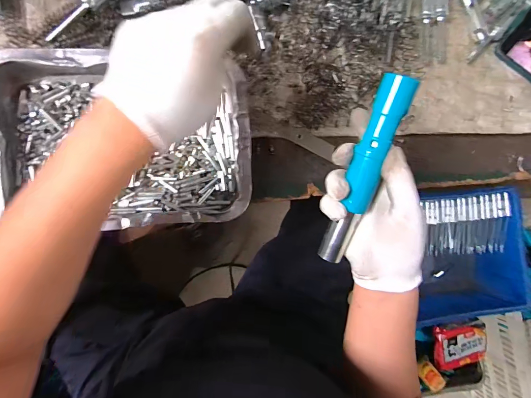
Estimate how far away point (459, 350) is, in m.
0.647
